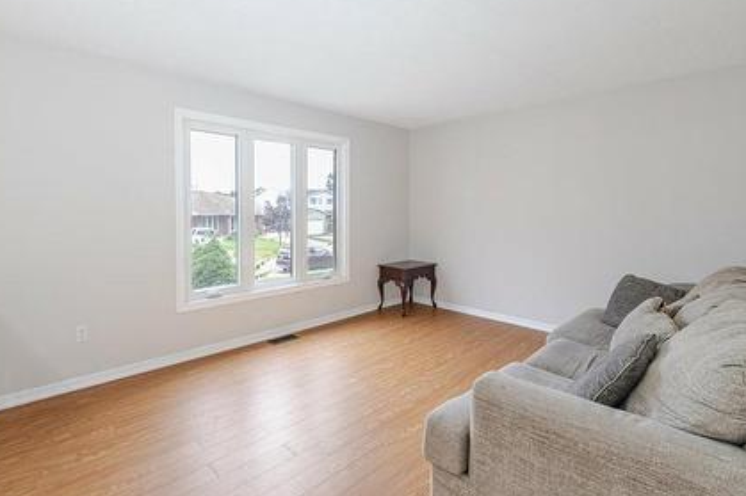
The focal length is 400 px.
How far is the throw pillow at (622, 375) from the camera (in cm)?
138.0
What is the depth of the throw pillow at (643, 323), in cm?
184.3
